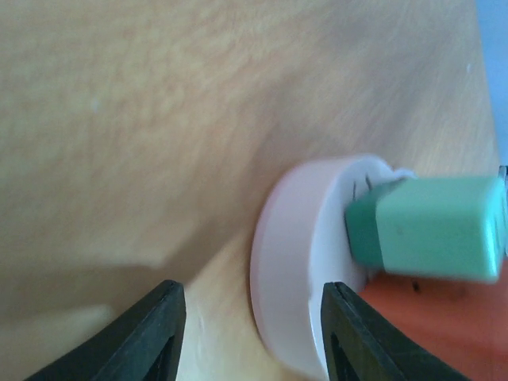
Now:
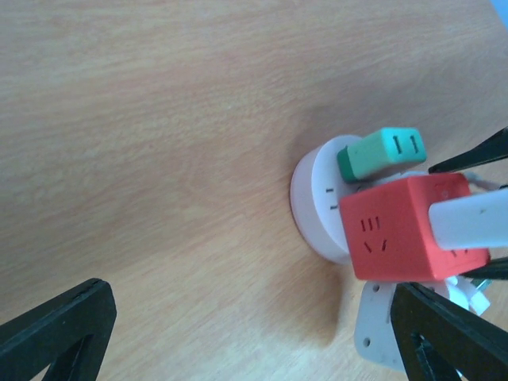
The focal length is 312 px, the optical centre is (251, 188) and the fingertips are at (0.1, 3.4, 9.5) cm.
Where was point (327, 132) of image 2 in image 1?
[301, 128]
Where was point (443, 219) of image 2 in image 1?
out of view
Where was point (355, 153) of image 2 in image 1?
[398, 233]
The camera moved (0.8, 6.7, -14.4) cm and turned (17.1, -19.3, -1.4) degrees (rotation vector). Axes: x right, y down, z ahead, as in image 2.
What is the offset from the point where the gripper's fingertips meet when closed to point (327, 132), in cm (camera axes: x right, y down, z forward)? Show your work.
In image 1: (301, 128)
Lens distortion: small
With the camera's turn undone = (301, 128) rotated by (-17.1, 19.3, 1.4) degrees = (419, 224)
Shift in x = 419 - 327 = 92 px
Pixels from centre = 419 - 251 = 168 px
Depth = (focal length * move right - pixels from centre * move ahead) / shift = (312 * 0.8 - 168 * (-14.4)) / 92 = (249.6 - (-2419.2)) / 92 = 2668.8 / 92 = 29.0 cm
Right of the camera = (x - centre x) * depth / focal length = (327 - 251) * 29.0 / 312 = 7.1 cm
Down from the camera = (y - centre y) * depth / focal length = (132 - 188) * 29.0 / 312 = -5.2 cm
Offset = (right, down, depth) - fingertips = (7.1, -5.2, 29.0) - (0.1, 3.4, 9.5) = (7.0, -8.6, 19.5) cm
Would the fingertips close on that exact spot? no
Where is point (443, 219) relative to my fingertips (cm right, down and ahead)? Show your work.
In image 1: out of view, so can't triangulate
Estimated depth ≈ 16.5 cm
Right of the camera ≈ 10.3 cm
Down from the camera ≈ 1.7 cm
Offset = (right, down, depth) - fingertips = (10.3, 1.7, 16.5) - (0.1, 3.4, 9.5) = (10.2, -1.7, 7.0) cm
Would the fingertips close on that exact spot? no
